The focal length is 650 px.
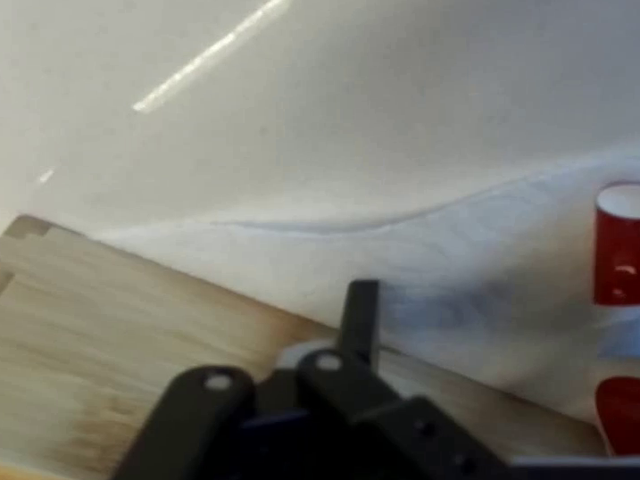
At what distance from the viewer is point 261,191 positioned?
0.156 metres

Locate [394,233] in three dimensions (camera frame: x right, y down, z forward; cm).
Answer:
(1.8, -0.2, 15.9)

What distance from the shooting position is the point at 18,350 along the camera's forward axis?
0.142 meters

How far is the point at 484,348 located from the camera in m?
0.180

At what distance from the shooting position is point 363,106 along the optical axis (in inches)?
5.51

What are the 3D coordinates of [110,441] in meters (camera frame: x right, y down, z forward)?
(-0.041, 0.040, 0.135)

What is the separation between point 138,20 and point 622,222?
0.114m

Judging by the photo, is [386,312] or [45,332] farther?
[386,312]

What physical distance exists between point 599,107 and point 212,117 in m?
0.083

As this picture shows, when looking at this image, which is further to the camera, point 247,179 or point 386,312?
point 386,312

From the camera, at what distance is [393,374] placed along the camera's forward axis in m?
0.178

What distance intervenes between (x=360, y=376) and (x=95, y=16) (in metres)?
0.087

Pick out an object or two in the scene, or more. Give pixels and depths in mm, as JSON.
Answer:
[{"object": "small red shard", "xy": [633, 252], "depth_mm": 150}]

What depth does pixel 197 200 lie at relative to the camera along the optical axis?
160 mm

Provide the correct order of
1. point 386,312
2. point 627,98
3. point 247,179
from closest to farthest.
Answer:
point 627,98 → point 247,179 → point 386,312

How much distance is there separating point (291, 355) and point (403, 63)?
77 mm

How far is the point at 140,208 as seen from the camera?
0.163 metres

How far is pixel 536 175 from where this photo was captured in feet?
0.476
